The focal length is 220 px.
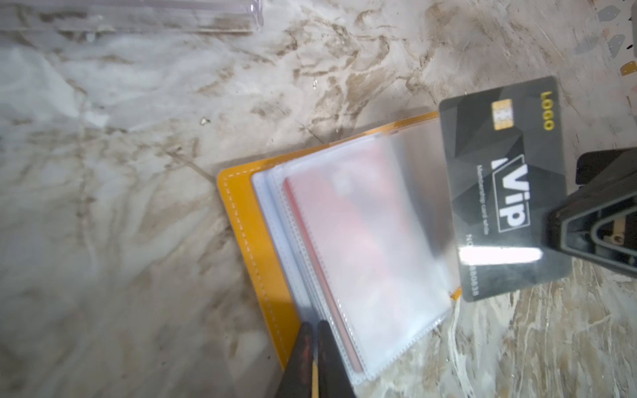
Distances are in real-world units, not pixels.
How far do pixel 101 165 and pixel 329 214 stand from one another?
0.09 metres

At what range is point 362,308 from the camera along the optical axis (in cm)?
10.0

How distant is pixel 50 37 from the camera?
0.08 meters

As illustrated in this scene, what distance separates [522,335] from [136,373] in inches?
9.21

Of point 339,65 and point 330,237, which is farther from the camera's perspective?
point 339,65

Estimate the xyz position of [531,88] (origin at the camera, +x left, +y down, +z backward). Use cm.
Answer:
(-10.1, -5.3, -10.4)

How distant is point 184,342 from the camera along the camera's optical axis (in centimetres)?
8.3

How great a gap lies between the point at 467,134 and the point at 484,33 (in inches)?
7.70

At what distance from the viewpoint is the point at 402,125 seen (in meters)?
0.14

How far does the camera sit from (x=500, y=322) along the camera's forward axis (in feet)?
0.52

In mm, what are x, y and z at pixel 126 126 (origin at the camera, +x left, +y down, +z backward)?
(73, -30, -88)

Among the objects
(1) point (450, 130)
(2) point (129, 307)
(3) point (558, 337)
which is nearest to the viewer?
(2) point (129, 307)

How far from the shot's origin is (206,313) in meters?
0.09

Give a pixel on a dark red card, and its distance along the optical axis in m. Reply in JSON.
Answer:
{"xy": [345, 224], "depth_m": 0.104}

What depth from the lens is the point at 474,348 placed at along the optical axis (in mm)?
143

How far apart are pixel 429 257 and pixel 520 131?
71 millimetres

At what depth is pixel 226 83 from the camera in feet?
0.35
